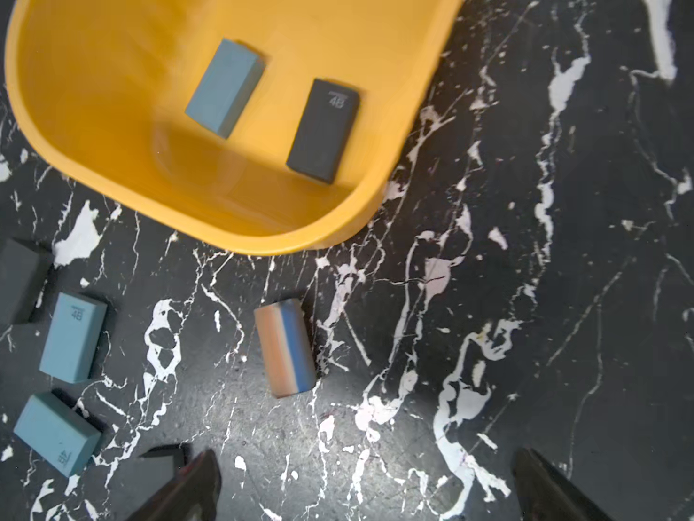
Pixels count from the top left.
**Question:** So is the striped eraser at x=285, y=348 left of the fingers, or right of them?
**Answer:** Should be left.

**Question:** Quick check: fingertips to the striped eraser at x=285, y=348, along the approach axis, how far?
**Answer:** Estimated 6.5 centimeters.

